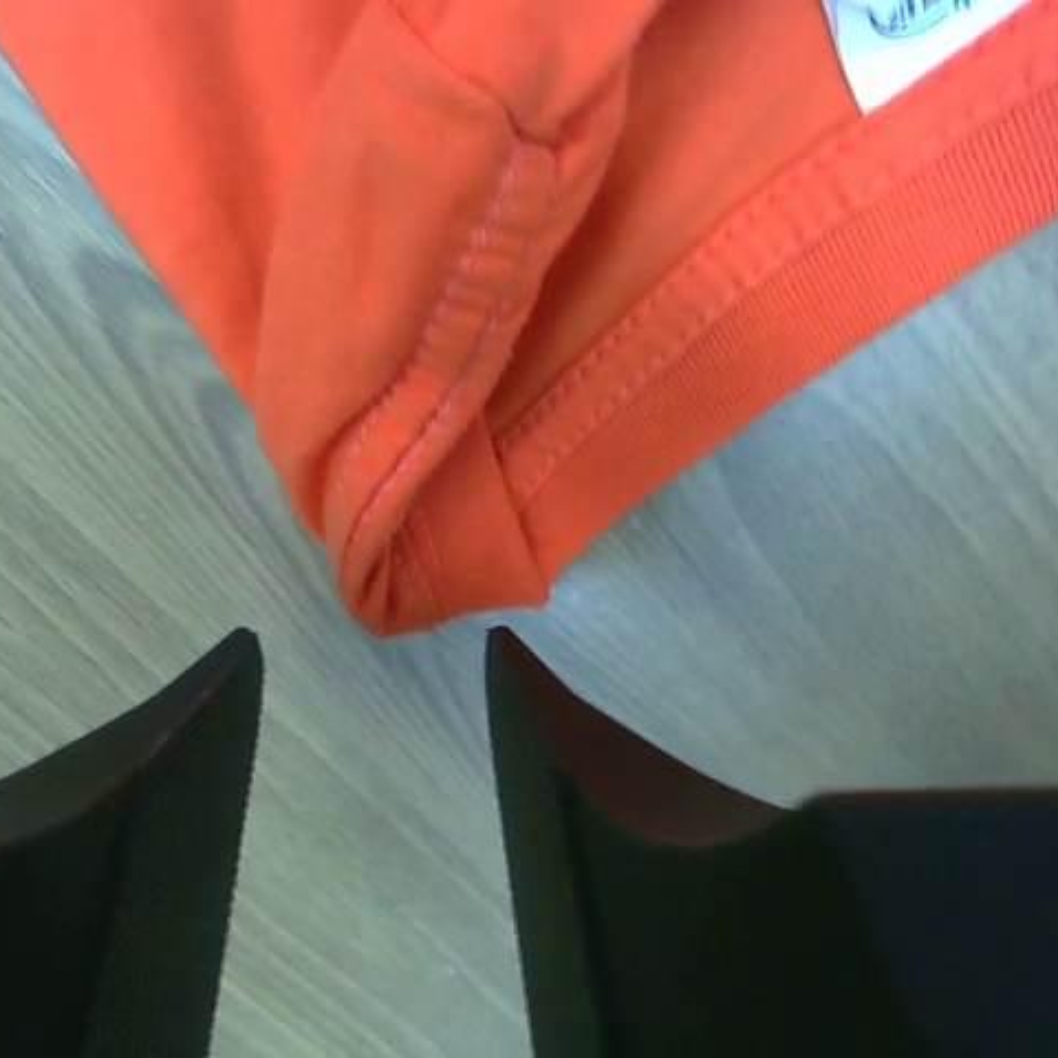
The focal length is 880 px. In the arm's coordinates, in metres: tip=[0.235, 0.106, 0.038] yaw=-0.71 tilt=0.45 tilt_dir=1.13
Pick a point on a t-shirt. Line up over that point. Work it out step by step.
T-shirt: at (501, 252)
Going straight down, the gripper lands at: (373, 640)
Offset right in the image ≈ 0.021 m
Offset up in the image ≈ 0.065 m
Image right, in the arm's axes = (cos(yaw), sin(yaw)) = (cos(-0.71), sin(-0.71)) = (0.758, -0.652)
Image up, in the arm's axes = (-sin(yaw), cos(yaw)) = (0.652, 0.758)
Move = offset right × image right + offset up × image up = 0.021 × (0.758, -0.652) + 0.065 × (0.652, 0.758) = (0.058, 0.036) m
Goal = tip + move = (0.235, 0.106) + (0.058, 0.036) = (0.293, 0.142) m
Length of the move = √(0.058² + 0.036²) = 0.068 m
Already lined up (within 0.02 m)? 0.068 ≥ 0.02, so no
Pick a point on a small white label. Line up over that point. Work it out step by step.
Small white label: at (893, 42)
Going straight down, the gripper lands at: (373, 640)
Offset right in the image ≈ 0.071 m
Offset up in the image ≈ 0.090 m
Image right, in the arm's axes = (cos(yaw), sin(yaw)) = (cos(-0.71), sin(-0.71)) = (0.758, -0.652)
Image up, in the arm's axes = (-sin(yaw), cos(yaw)) = (0.652, 0.758)
Move = offset right × image right + offset up × image up = 0.071 × (0.758, -0.652) + 0.090 × (0.652, 0.758) = (0.112, 0.022) m
Goal = tip + move = (0.235, 0.106) + (0.112, 0.022) = (0.347, 0.128) m
Length of the move = √(0.112² + 0.022²) = 0.114 m
Already lined up (within 0.02 m)? 0.114 ≥ 0.02, so no
